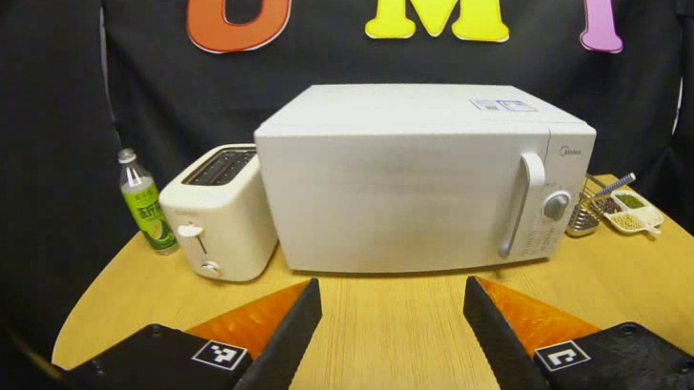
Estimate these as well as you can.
> So how far away from us is the microwave at (423,180) in this picture? Answer in mm. Reply in plain English.
By my estimate, the microwave at (423,180) is 309 millimetres from the camera.
> What's the range from the camera to the surface at (521,268)? Answer in mm. Reply in plain English.
The surface at (521,268) sits 383 millimetres from the camera.
> distance from camera to the surface at (410,278)? Answer in mm. Reply in plain English.
From the lens, the surface at (410,278) is about 402 millimetres away.
> Determine whether the surface at (480,71) is located at a distance greater than 200 millimetres from the camera.
yes
> How much distance separates the camera from the surface at (388,338)? Answer in mm. Reply in plain English.
The camera sees the surface at (388,338) at a depth of 318 millimetres.
